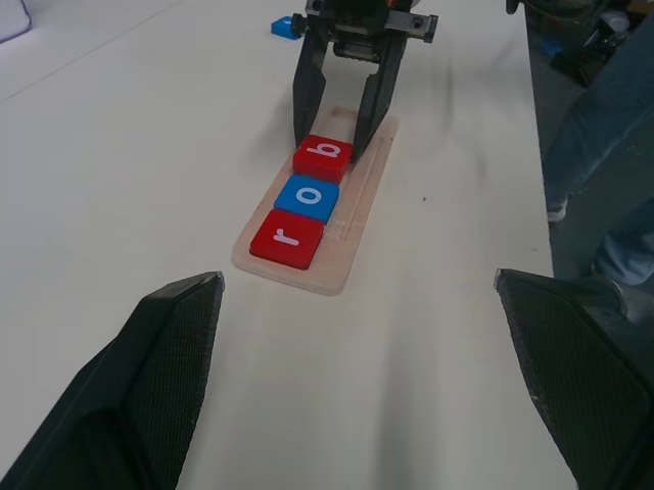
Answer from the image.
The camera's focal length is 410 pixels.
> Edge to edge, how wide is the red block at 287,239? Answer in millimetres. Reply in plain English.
A grasp on the red block at 287,239 requires a jaw opening of about 34 millimetres.
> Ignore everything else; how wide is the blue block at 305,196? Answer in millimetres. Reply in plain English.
The real-world width of the blue block at 305,196 is close to 33 millimetres.
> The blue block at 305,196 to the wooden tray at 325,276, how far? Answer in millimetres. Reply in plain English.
From the blue block at 305,196 to the wooden tray at 325,276 it is 54 millimetres.
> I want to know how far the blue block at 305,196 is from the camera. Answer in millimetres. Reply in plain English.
Seen from the camera, the blue block at 305,196 lies at a depth of 243 millimetres.
